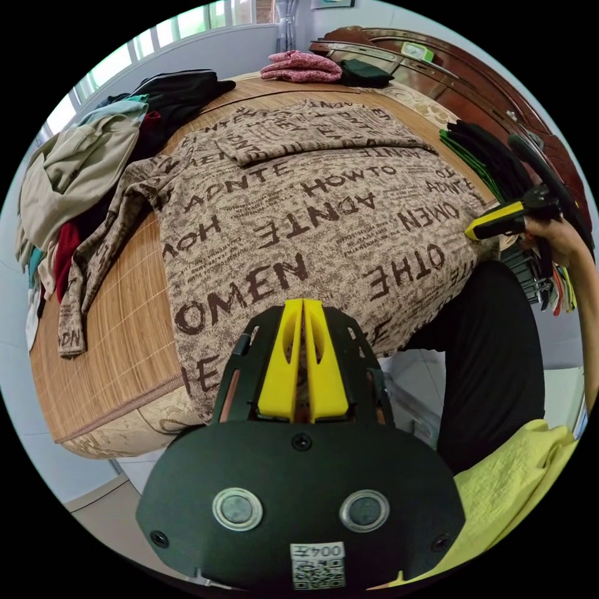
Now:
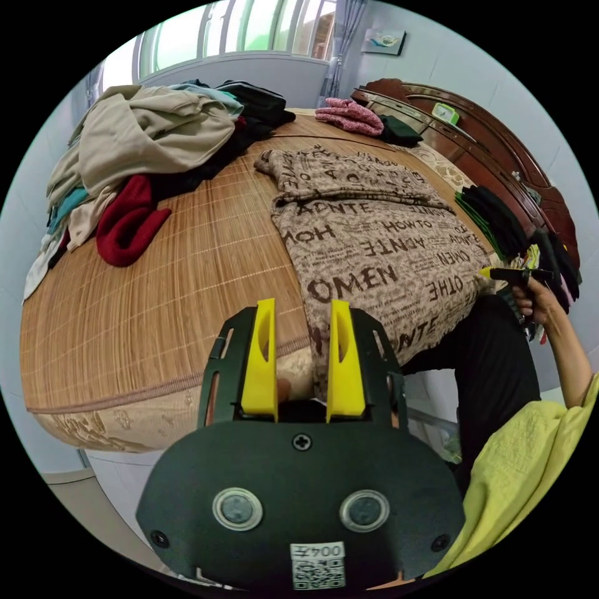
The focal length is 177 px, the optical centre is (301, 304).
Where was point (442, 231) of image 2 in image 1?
[414, 177]
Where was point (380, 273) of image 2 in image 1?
[279, 271]
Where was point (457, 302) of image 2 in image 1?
[434, 287]
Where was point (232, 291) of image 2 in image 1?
[129, 329]
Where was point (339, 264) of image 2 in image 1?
[218, 273]
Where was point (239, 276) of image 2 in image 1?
[132, 311]
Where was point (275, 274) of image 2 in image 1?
[157, 302]
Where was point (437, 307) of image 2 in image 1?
[388, 307]
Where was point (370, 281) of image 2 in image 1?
[256, 290]
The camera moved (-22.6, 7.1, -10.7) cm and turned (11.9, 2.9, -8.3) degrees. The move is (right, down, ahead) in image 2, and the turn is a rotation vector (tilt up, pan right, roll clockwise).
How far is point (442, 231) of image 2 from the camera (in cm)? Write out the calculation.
Match in image 1: (414, 177)
Lens distortion: too large to triangulate
Depth by eye ≈ 51.9 cm
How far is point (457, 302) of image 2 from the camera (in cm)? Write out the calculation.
Match in image 1: (434, 287)
Lens distortion: too large to triangulate
Depth by eye ≈ 41.0 cm
